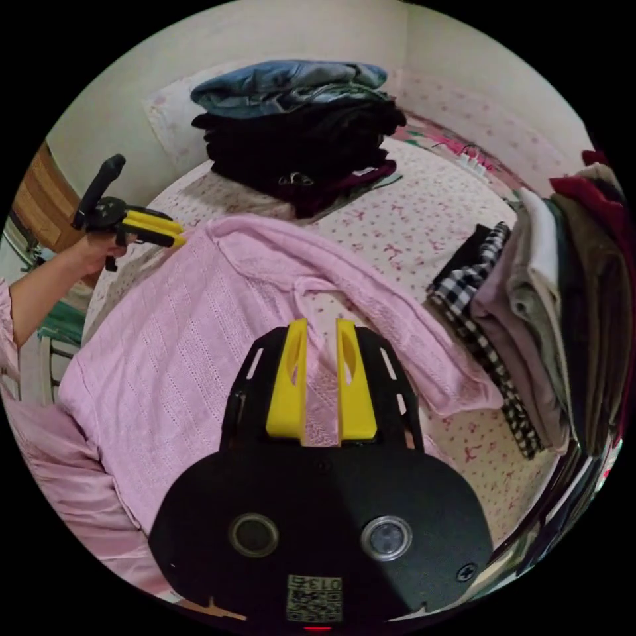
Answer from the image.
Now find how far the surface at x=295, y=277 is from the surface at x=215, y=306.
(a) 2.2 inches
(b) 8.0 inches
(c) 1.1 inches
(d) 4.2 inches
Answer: (d) 4.2 inches
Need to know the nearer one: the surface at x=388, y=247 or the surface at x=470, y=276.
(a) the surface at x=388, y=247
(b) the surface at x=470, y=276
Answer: (b) the surface at x=470, y=276
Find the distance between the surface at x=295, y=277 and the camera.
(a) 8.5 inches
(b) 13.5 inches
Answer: (a) 8.5 inches
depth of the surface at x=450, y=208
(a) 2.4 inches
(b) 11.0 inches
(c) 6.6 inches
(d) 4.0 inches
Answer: (b) 11.0 inches
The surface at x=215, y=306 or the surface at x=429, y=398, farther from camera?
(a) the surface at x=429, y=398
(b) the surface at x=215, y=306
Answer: (b) the surface at x=215, y=306
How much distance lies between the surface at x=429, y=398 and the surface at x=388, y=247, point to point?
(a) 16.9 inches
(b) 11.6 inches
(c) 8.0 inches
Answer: (c) 8.0 inches
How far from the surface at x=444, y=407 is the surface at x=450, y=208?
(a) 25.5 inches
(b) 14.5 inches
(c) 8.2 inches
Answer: (b) 14.5 inches
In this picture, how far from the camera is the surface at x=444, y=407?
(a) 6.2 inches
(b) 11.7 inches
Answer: (a) 6.2 inches
